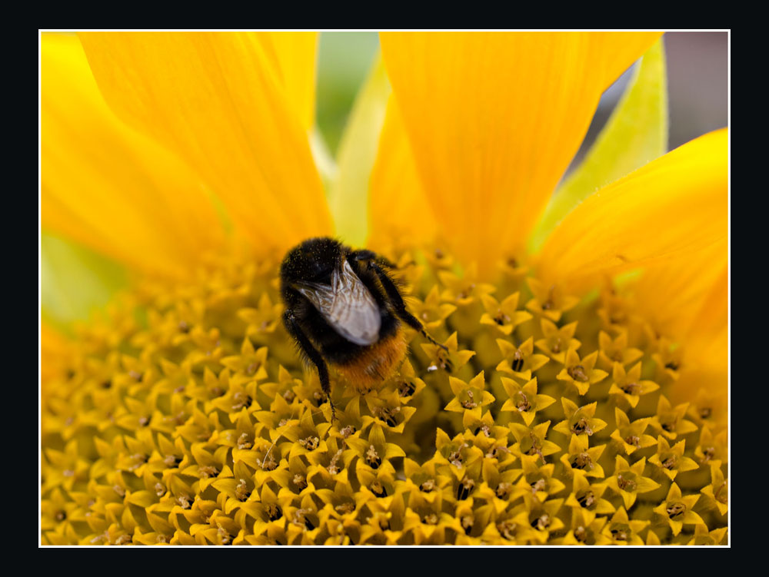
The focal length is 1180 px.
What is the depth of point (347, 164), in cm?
13.9
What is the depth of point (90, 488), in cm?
12.7
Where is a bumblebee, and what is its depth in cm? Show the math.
Position in the image: (344, 312)
Opposite edges: (303, 243), (384, 378)
Size in the image = √((384 − 303)² + (378 − 243)²) = 157 px
Physical size ≈ 1.5 cm
Distance from the camera = focal length × physical size / size in the image = 1180 × 1.5 / 157 = 11.3 cm
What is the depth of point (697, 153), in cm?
11.2
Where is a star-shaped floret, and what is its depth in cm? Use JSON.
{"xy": [374, 450], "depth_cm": 11.6}
